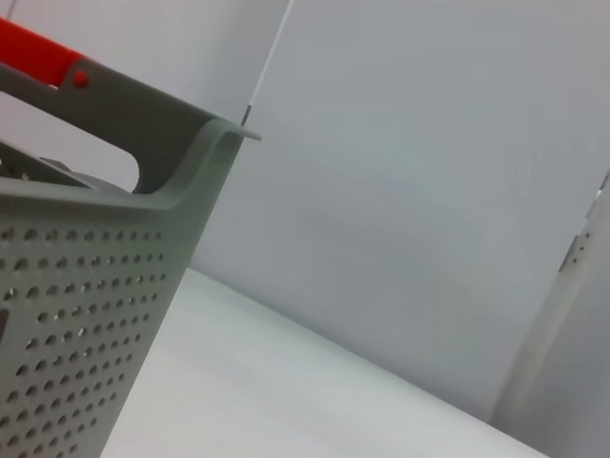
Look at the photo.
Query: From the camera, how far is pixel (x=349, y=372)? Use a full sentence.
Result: From the viewpoint of this photo, pixel (x=349, y=372) is 29.8 in away.
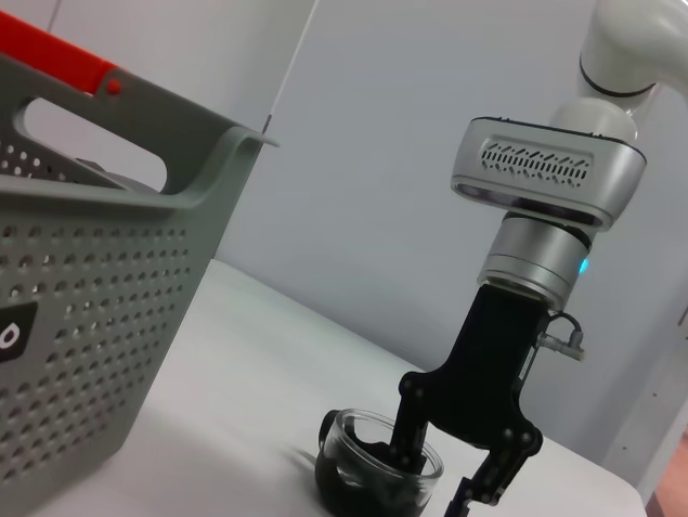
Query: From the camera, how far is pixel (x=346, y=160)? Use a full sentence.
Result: From the viewpoint of this photo, pixel (x=346, y=160) is 33.5 in away.
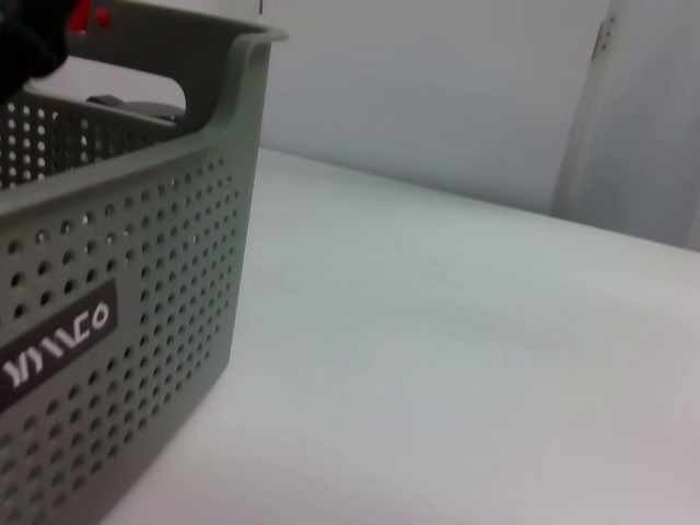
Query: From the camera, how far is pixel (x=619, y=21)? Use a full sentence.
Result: From the viewpoint of this photo, pixel (x=619, y=21) is 29.2 in away.
